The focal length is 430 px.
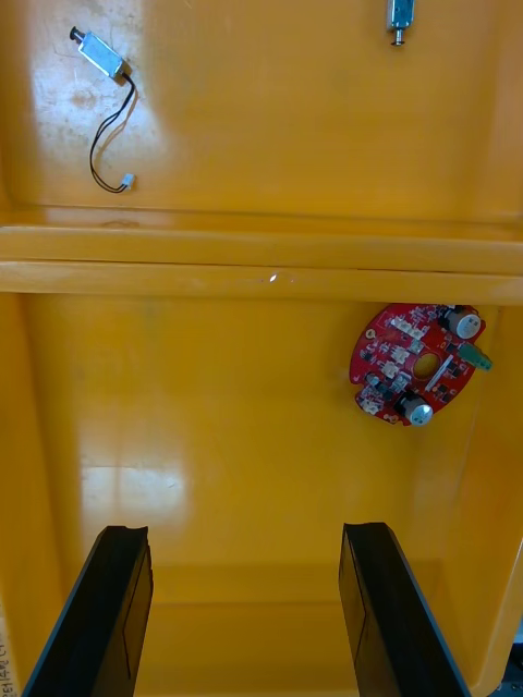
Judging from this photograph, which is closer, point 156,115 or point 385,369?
point 156,115

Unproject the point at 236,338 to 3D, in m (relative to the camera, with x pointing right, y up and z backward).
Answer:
(-0.009, 0.000, -0.272)

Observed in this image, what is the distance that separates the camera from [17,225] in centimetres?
18.3

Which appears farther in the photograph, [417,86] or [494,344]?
[494,344]

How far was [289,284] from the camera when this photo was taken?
19.7cm

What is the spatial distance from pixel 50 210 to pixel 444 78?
0.751ft

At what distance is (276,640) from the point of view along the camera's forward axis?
12.69 inches

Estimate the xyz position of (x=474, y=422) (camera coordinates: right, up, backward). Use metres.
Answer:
(0.158, -0.059, -0.300)

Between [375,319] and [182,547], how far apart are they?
222 millimetres

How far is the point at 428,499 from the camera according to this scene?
320 mm

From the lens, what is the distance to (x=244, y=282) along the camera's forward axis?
0.643 feet

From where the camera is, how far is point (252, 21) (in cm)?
21.7

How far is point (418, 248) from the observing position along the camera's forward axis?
0.636ft

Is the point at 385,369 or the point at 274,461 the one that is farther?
the point at 274,461

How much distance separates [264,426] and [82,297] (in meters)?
0.144

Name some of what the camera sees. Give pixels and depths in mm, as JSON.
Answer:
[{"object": "yellow plastic bin", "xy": [219, 437], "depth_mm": 294}, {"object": "round red circuit board", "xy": [416, 364], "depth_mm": 278}]

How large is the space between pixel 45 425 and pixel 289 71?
0.861 ft

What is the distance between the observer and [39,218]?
0.237 meters
